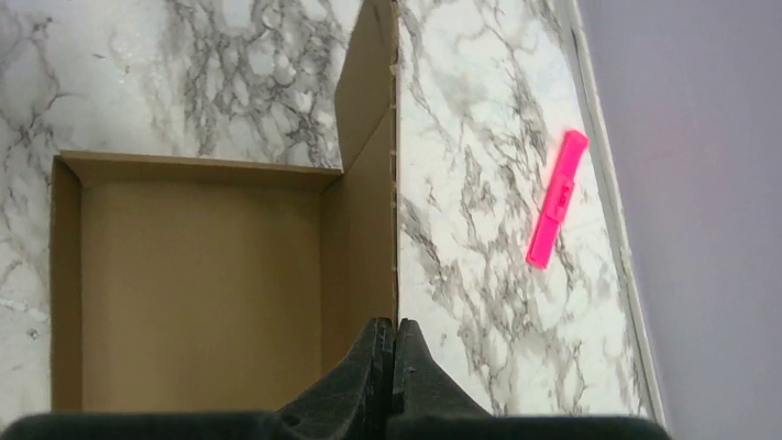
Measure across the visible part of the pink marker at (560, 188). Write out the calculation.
Actual span: about 15.9 cm
Opposite edges: (536, 267), (578, 132)
Span in pixels = sqrt((578 - 536)^2 + (267 - 132)^2) = 141 px
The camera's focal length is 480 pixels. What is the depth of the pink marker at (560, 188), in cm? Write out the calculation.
Distance from the camera = focal length * actual span / span in pixels = 480 * 15.9 / 141 = 54.1 cm
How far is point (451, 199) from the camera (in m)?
0.476
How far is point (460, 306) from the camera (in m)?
0.480
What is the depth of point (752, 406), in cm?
51.0
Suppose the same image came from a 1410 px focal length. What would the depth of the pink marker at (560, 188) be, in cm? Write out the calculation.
Distance from the camera = focal length * actual span / span in pixels = 1410 * 15.9 / 141 = 159.0 cm
